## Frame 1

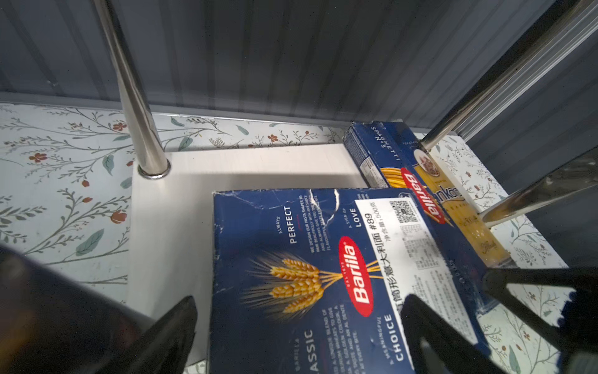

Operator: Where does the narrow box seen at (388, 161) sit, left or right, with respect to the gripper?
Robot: Right.
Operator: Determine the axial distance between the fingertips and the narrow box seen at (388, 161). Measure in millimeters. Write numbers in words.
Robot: Two hundred thirteen millimetres.
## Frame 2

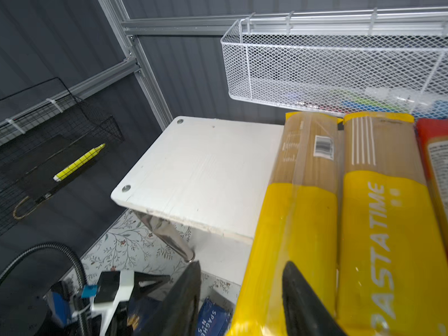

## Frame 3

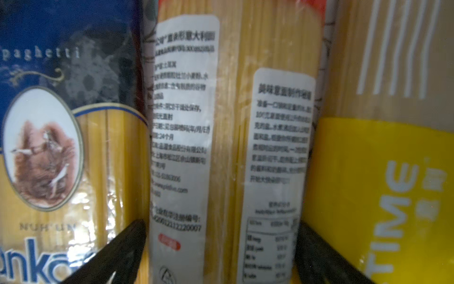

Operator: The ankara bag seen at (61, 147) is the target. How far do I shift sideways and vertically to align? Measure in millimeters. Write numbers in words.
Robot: Left seventy-five millimetres / up forty-nine millimetres.
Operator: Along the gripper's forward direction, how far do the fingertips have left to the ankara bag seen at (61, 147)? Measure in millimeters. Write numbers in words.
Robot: Six millimetres.
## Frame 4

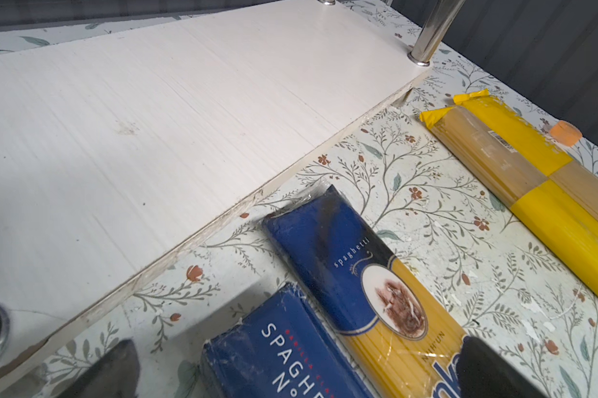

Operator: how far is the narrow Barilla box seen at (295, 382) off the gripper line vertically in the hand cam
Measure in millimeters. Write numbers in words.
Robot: Down eighty-three millimetres.
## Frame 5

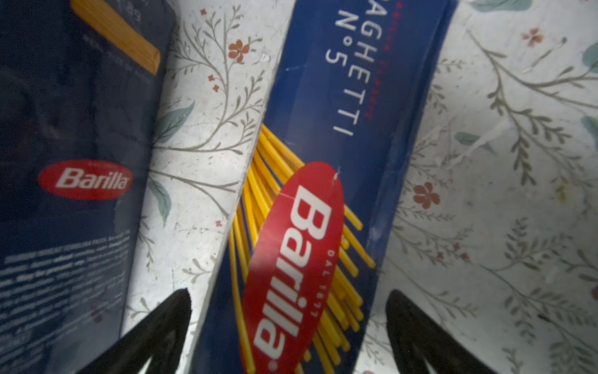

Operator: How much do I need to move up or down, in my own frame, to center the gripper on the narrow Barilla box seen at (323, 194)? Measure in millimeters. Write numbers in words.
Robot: Up forty-eight millimetres.
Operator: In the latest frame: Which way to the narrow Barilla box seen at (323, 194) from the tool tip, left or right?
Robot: Right.
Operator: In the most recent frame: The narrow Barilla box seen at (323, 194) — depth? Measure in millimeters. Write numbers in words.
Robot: Seventy-nine millimetres.
